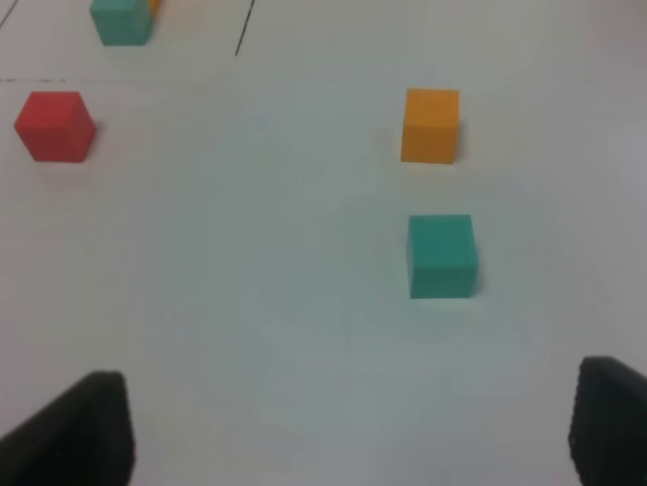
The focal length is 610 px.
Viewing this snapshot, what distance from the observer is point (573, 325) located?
0.390 metres

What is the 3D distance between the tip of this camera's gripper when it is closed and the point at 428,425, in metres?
0.248

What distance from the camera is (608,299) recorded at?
1.319 feet

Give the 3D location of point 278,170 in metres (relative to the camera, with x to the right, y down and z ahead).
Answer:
(-0.036, -0.057, 0.475)

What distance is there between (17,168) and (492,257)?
361 mm

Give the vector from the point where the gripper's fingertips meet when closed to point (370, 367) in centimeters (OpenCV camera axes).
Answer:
(2.5, 4.5, 25.3)

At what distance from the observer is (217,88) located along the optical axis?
0.536 m

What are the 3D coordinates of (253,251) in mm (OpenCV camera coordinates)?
(-50, 5, 427)

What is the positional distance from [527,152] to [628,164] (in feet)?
0.247

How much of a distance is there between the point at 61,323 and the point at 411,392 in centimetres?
22.3

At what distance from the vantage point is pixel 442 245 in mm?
387

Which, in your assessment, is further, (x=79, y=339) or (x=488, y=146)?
(x=488, y=146)

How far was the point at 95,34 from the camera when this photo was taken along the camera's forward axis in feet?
1.912

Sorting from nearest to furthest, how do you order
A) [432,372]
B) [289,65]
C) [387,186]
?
1. [432,372]
2. [387,186]
3. [289,65]

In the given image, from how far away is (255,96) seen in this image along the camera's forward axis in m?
0.529

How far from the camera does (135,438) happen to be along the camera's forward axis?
347 mm

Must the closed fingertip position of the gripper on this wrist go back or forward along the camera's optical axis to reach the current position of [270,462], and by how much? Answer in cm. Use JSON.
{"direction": "forward", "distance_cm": 21.8}

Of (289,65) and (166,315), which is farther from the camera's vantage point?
(289,65)

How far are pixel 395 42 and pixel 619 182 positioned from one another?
0.238 m

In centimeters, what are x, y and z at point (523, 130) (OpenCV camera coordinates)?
(16.0, -9.2, 50.2)

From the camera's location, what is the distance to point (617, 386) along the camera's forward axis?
4.06 inches

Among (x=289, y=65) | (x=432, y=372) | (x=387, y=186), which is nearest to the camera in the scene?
(x=432, y=372)

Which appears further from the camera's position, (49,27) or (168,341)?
(49,27)

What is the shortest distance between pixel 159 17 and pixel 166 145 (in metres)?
0.180

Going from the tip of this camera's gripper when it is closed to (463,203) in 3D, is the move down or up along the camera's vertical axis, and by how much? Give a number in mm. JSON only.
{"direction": "up", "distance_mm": 60}

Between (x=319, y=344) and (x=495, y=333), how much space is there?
0.362 feet

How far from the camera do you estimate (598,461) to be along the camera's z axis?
0.361 feet
